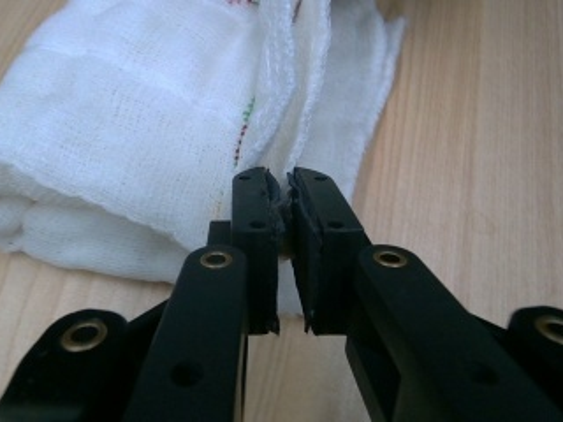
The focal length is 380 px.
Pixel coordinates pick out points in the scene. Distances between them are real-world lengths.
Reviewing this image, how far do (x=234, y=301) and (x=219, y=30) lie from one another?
114 millimetres

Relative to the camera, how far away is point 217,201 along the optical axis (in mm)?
103

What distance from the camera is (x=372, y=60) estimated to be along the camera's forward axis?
16.1cm

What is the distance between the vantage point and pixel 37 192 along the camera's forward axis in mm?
113

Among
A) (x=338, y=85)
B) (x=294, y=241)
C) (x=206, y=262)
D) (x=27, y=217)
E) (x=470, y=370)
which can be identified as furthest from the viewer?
(x=338, y=85)

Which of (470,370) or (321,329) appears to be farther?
(321,329)

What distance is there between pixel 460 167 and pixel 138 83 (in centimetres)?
11.8

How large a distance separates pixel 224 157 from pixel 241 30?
67 millimetres

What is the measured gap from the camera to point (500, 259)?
5.29 inches

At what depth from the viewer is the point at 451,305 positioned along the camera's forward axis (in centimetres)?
6.3

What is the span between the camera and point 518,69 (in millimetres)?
168

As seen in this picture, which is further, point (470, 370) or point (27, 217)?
point (27, 217)

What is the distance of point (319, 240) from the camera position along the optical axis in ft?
0.256

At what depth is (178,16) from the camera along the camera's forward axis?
13.4 centimetres

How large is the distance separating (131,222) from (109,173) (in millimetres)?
14

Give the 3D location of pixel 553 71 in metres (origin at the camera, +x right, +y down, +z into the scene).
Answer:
(0.114, -0.059, 0.168)

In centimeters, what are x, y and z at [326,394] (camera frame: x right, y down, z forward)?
(1.3, 5.6, 11.6)

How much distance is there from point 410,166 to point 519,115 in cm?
5.2

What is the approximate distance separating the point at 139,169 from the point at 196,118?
0.024 m

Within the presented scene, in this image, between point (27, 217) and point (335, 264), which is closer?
point (335, 264)

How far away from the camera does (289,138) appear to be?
11.0 centimetres

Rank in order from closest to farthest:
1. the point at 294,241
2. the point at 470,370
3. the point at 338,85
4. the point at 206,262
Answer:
1. the point at 470,370
2. the point at 206,262
3. the point at 294,241
4. the point at 338,85

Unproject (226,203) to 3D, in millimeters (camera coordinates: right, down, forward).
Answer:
(-15, -2, 100)
